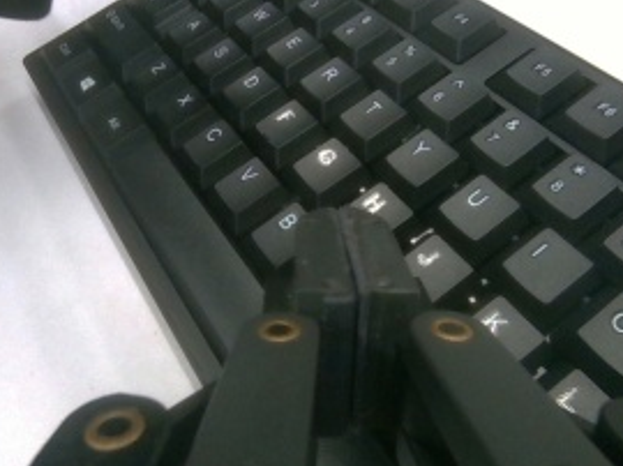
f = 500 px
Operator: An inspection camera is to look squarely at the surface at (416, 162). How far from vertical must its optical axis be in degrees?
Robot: 3
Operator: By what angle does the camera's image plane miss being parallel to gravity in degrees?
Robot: 60
